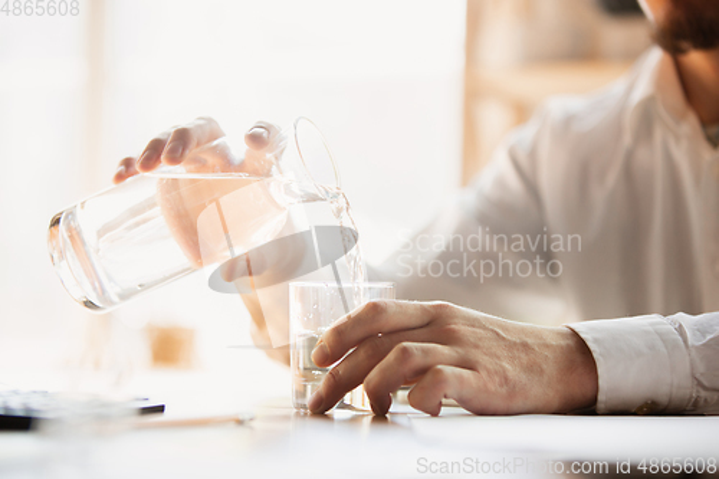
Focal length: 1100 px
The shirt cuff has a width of 7.1cm.
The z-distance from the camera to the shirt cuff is 68.2cm.
